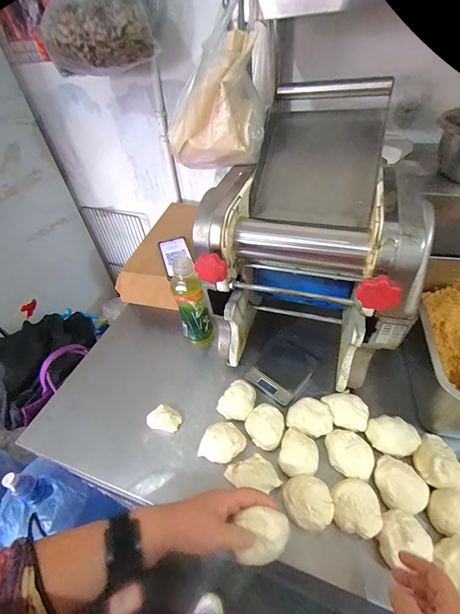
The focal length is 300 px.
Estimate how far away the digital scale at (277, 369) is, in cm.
62.3
